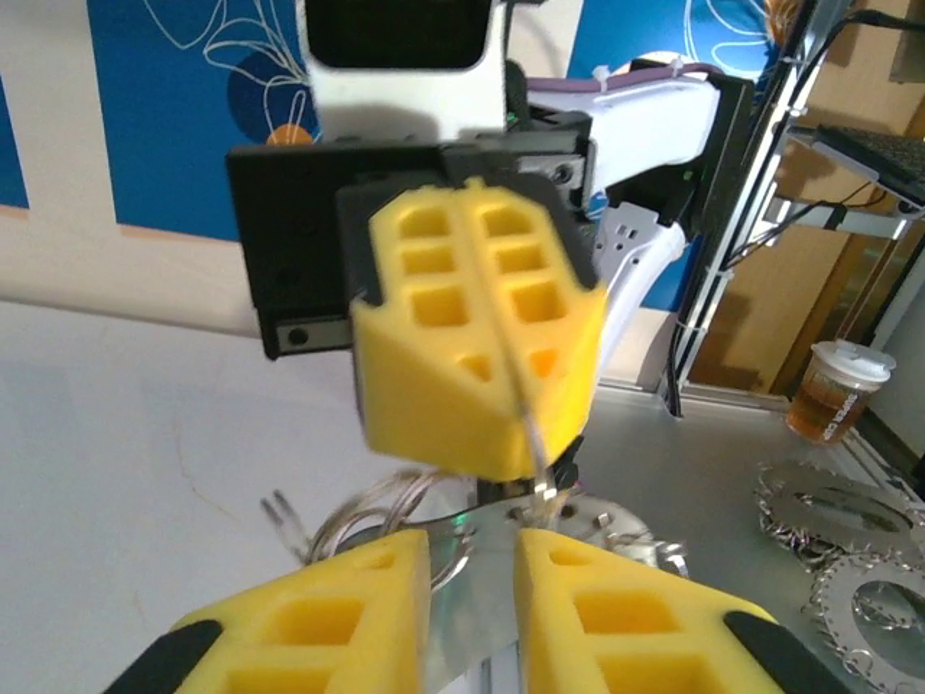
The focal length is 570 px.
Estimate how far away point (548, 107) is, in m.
0.316
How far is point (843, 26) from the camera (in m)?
0.566
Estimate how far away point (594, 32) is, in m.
0.629
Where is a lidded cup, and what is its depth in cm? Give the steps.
Location: (839, 392)
Edge pixels: (821, 442), (857, 346)
Apparent size = sqrt((857 - 821)**2 + (442 - 346)**2) = 103 px
Real size ~ 14.1 cm
Distance = focal length * real size / apparent size = 570 * 14.1 / 103 = 78.0 cm
